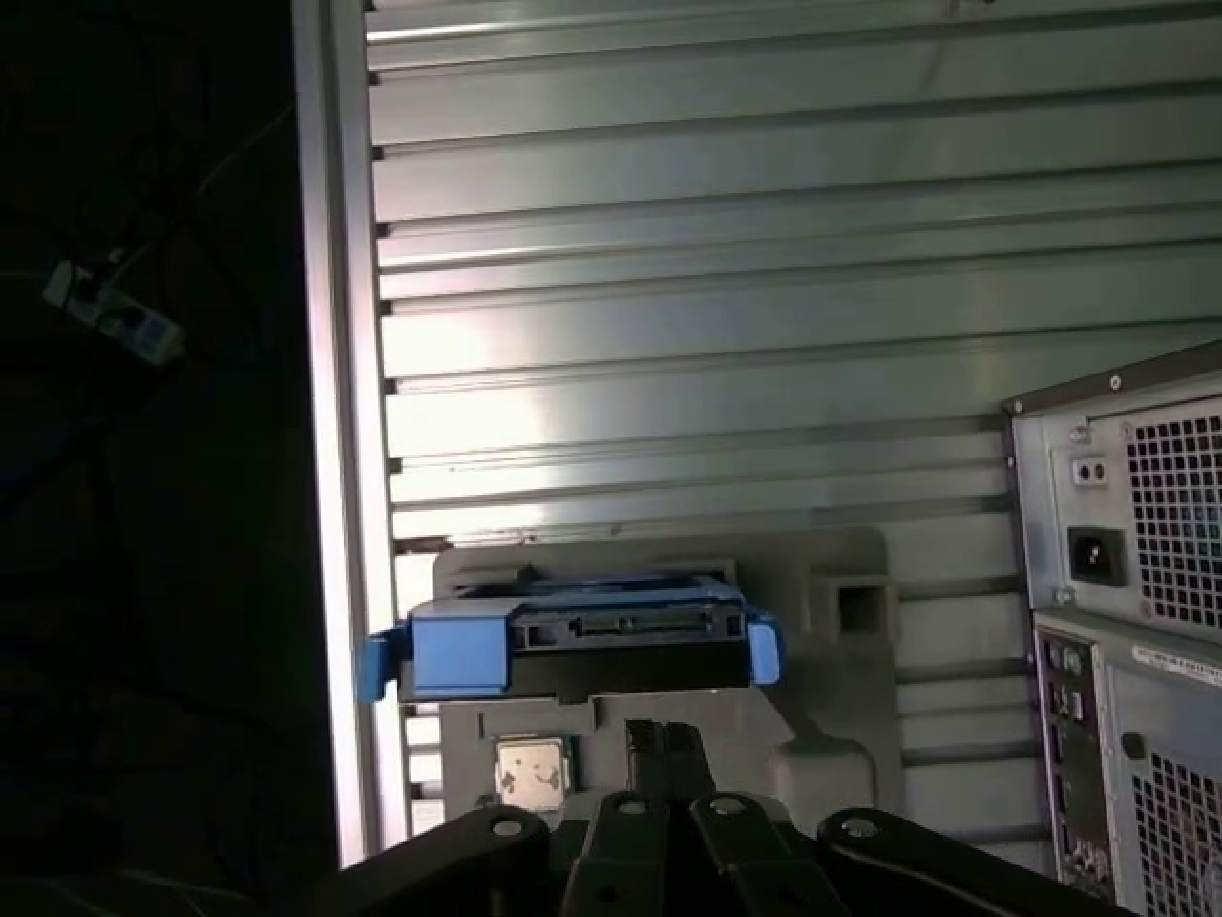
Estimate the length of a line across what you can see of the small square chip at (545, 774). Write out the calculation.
Real size ≈ 3.7 cm
Edge pixels: (495, 774), (575, 774)
Apparent size = 575 - 495 = 80 px
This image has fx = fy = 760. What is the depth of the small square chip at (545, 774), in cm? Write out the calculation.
Distance from the camera = focal length * real size / apparent size = 760 * 3.7 / 80 = 35.1 cm
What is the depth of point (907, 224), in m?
0.374
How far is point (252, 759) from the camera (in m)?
1.191
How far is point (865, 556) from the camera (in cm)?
36.3
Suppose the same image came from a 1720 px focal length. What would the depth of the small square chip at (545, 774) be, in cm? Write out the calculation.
Distance from the camera = focal length * real size / apparent size = 1720 * 3.7 / 80 = 79.5 cm
